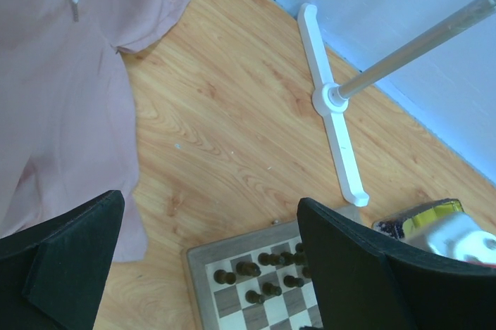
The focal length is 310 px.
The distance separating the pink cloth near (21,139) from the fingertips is 0.180 meters.
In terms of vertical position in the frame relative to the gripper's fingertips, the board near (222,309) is further down.
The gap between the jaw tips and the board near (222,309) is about 0.258 meters.
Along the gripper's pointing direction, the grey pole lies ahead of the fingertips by 0.250 meters.
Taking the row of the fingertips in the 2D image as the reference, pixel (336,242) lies below it.
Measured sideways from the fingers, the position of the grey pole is 0.280 meters right.
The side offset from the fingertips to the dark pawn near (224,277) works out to 0.016 meters right.
